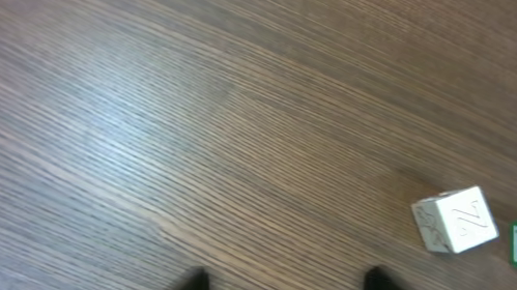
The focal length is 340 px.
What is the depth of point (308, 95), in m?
0.218
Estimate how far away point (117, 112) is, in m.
0.196
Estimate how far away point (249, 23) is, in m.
0.225
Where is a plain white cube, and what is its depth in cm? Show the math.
Position in the image: (452, 214)
Endpoints: (420, 234), (487, 208)
Span in pixels = sqrt((487 - 420)^2 + (234 - 208)^2) = 72 px
Real span: about 4.0 cm
Distance = focal length * real span / span in pixels = 340 * 4.0 / 72 = 18.9 cm
